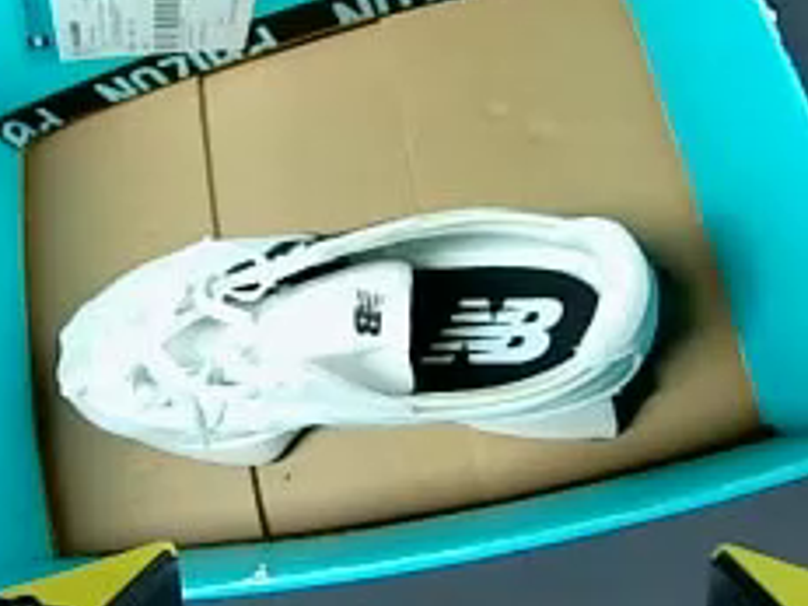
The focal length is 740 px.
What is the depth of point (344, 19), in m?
0.40
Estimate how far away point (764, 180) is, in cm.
25.7
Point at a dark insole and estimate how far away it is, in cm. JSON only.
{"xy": [484, 324], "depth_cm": 31.4}
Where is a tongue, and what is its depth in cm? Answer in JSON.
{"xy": [344, 320], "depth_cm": 28.1}
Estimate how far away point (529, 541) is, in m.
0.19
